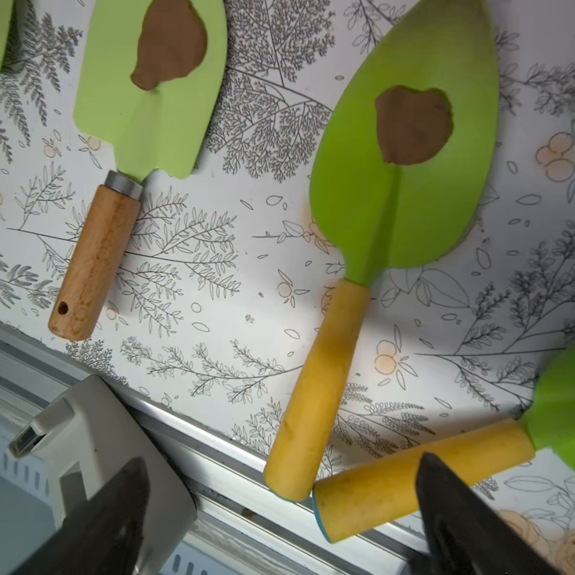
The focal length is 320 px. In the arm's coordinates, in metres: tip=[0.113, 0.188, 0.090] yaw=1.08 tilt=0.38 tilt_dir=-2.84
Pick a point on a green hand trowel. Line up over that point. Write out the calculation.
Green hand trowel: pixel (394, 214)
Spot straight below the gripper: (311, 391)
Gap right in the image: about 0.030 m
Gap up in the image: about 0.071 m
Image right, in the arm's axes = (cos(yaw), sin(yaw)) = (cos(1.08), sin(1.08)) = (0.471, 0.882)
Image up, in the arm's axes = (-sin(yaw), cos(yaw)) = (-0.882, 0.471)
Move = gap right * image right + gap up * image up = 0.030 * (0.471, 0.882) + 0.071 * (-0.882, 0.471) = (-0.048, 0.060) m
Target = tip + move = (0.113, 0.188) + (-0.048, 0.060) = (0.065, 0.248) m
Distance to move = sqrt((-0.048)^2 + 0.060^2) = 0.077 m
Already lined up (within 0.02 m)? 0.077 >= 0.02, so no
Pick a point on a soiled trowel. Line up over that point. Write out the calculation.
Soiled trowel: pixel (155, 124)
Spot straight below the gripper: (311, 391)
Gap right in the image: about -0.090 m
Gap up in the image: about 0.113 m
Image right, in the arm's axes = (cos(yaw), sin(yaw)) = (cos(1.08), sin(1.08)) = (0.471, 0.882)
Image up, in the arm's axes = (-sin(yaw), cos(yaw)) = (-0.882, 0.471)
Move = gap right * image right + gap up * image up = -0.090 * (0.471, 0.882) + 0.113 * (-0.882, 0.471) = (-0.142, -0.026) m
Target = tip + move = (0.113, 0.188) + (-0.142, -0.026) = (-0.029, 0.162) m
Distance to move = sqrt((-0.142)^2 + (-0.026)^2) = 0.144 m
Already lined up (within 0.02 m)? 0.144 >= 0.02, so no
